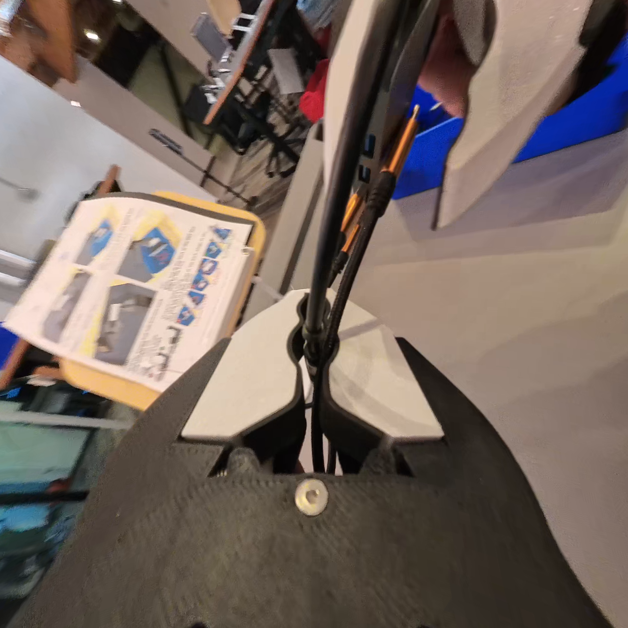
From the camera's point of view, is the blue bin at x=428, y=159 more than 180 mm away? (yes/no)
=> yes
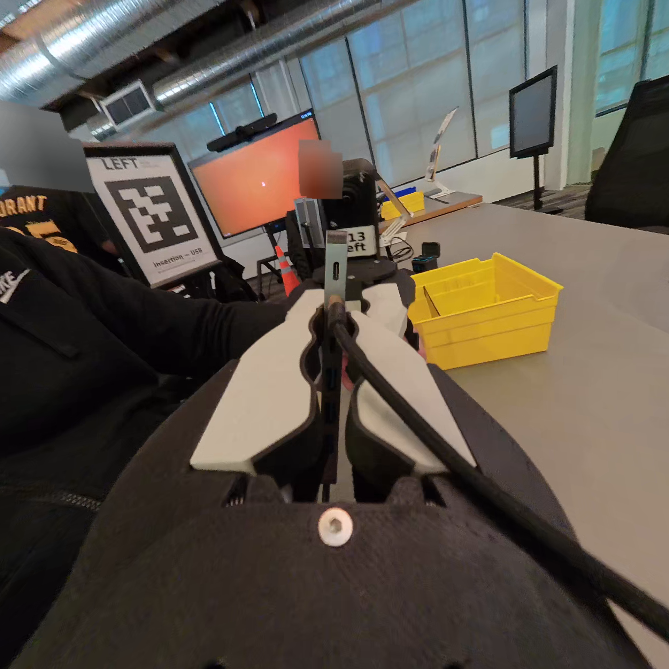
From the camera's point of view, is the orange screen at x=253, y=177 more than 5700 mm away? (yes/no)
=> no
